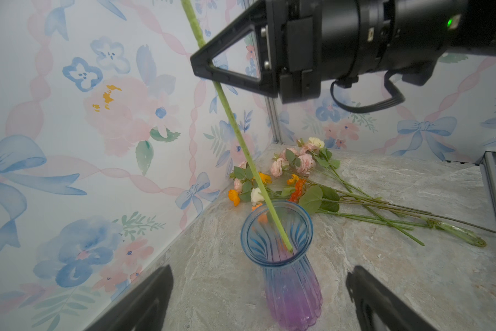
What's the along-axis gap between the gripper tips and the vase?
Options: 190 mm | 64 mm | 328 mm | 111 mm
111 mm
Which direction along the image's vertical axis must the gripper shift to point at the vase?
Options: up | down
down
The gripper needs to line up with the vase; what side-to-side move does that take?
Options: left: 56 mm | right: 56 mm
right: 56 mm
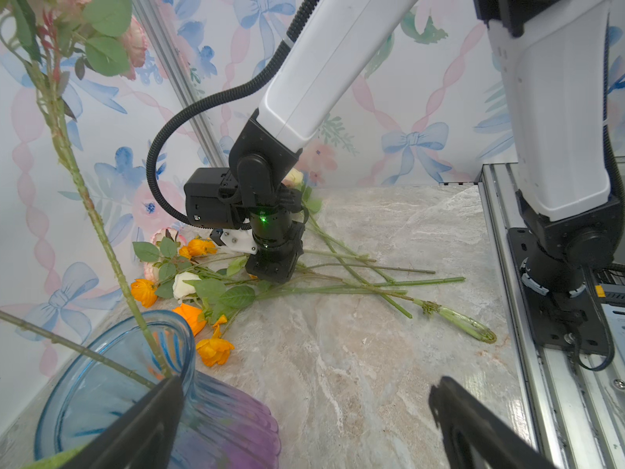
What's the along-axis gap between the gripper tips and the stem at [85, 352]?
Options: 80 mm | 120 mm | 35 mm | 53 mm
80 mm
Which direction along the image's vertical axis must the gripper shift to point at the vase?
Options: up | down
down
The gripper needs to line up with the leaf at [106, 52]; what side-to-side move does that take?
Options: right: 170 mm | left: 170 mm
left: 170 mm
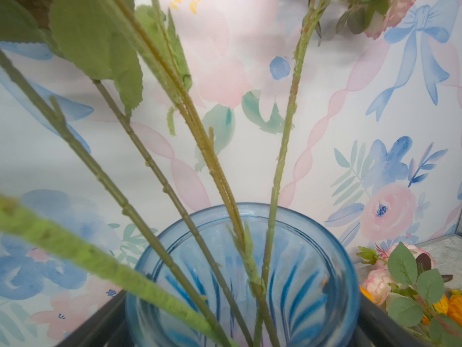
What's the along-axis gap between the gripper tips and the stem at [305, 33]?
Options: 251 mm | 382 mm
251 mm
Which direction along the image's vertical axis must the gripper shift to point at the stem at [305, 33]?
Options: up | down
up
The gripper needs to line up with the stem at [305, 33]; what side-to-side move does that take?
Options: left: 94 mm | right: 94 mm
right: 94 mm
